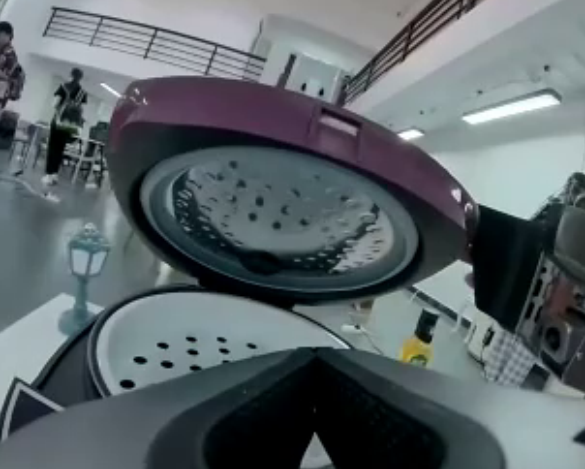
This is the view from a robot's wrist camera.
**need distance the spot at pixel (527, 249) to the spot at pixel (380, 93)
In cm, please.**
420

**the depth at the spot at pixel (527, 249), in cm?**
19

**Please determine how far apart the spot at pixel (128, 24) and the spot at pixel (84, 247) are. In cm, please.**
755

